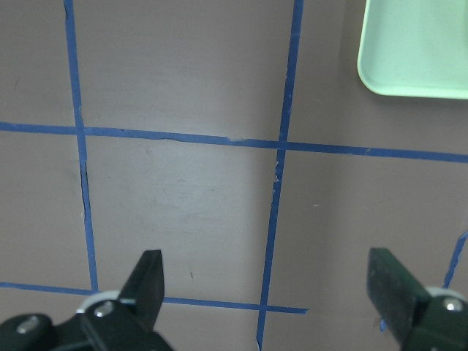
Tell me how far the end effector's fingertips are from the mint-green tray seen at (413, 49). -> 12.4 inches.
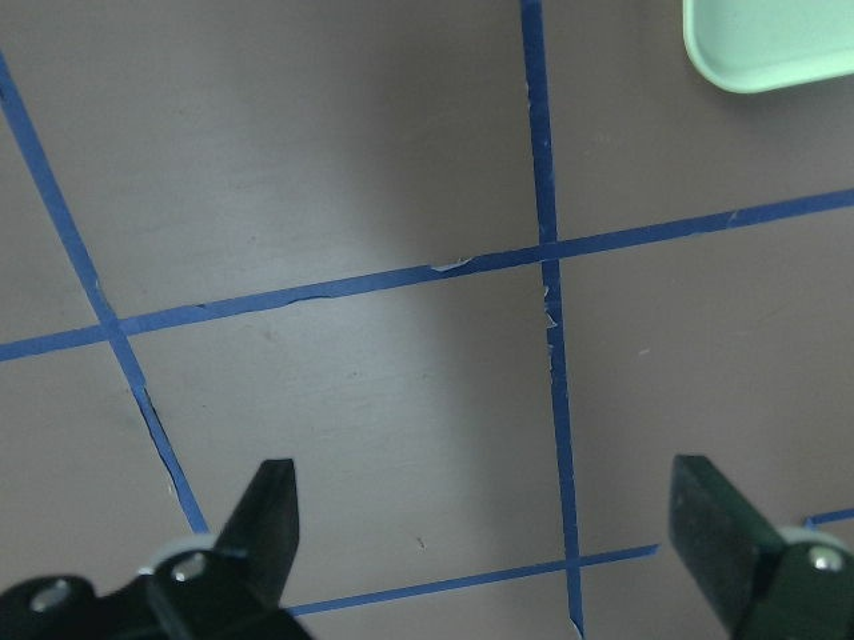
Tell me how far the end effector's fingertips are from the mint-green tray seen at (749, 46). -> 10.1 inches.
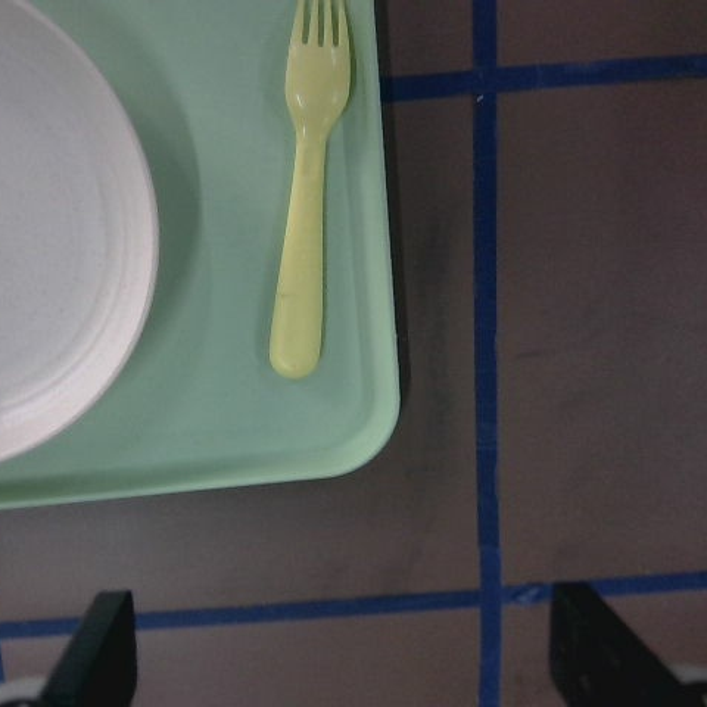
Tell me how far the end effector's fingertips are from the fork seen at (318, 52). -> 8.2 inches.
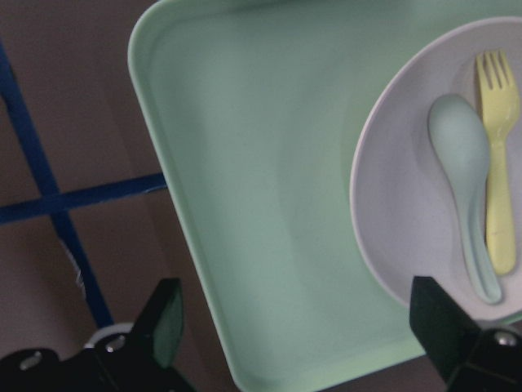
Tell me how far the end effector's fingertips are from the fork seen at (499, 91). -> 7.0 inches.
